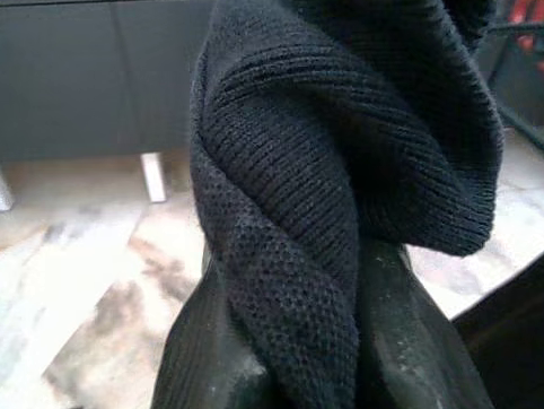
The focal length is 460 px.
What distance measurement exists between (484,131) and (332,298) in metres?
0.033

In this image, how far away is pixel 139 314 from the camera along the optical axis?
2.983ft

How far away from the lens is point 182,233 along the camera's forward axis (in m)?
1.074

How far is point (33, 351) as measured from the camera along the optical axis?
0.844m

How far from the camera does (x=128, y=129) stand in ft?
2.987

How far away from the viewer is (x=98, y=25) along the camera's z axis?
777 millimetres

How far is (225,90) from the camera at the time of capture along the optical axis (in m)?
0.063

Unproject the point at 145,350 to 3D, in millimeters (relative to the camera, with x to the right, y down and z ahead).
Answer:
(-237, 272, 853)

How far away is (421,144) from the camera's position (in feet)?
0.210

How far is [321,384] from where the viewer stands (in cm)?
5.5

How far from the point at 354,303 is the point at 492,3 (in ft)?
0.161

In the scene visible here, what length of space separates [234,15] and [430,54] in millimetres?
32

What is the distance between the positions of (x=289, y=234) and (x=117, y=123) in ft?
2.982

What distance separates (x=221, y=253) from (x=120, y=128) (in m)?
0.910

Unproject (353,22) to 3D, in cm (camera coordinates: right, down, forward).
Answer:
(1.1, -2.5, 6.4)

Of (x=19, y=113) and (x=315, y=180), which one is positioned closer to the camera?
(x=315, y=180)

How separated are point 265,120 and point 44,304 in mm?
997

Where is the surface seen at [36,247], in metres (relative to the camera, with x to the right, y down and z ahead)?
(-0.532, 0.098, 1.024)

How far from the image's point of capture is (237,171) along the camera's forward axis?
0.201 feet

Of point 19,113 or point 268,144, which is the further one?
point 19,113

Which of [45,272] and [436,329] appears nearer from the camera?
[436,329]
